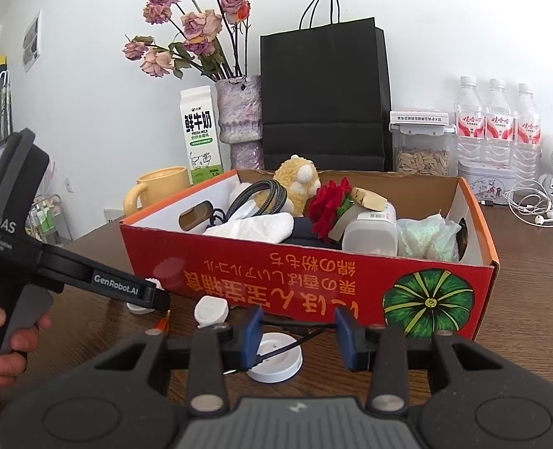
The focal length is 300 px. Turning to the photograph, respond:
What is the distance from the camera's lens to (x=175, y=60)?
0.60 meters

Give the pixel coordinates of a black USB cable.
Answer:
[298,324]

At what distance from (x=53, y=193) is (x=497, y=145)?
2168 mm

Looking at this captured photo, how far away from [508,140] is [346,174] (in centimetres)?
36.2

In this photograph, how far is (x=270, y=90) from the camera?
1.953ft

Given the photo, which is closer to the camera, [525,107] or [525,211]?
[525,211]

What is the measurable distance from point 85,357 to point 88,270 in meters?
0.10

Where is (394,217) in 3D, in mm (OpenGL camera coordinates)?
(101, 6, -251)

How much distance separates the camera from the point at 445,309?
16.6cm

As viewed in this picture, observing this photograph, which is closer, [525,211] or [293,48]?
[525,211]

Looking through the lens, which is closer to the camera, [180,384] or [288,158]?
[180,384]

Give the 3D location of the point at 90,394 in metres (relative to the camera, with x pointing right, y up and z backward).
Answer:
(-0.042, -0.036, -0.051)

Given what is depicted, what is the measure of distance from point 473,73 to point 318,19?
352 millimetres

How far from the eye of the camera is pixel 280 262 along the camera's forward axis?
0.21m

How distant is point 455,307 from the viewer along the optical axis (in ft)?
0.53

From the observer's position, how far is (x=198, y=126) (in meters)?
0.64

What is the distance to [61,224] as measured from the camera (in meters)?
1.60

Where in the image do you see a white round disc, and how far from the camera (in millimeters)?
(276, 361), 185 millimeters

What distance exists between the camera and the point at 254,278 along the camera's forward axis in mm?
225
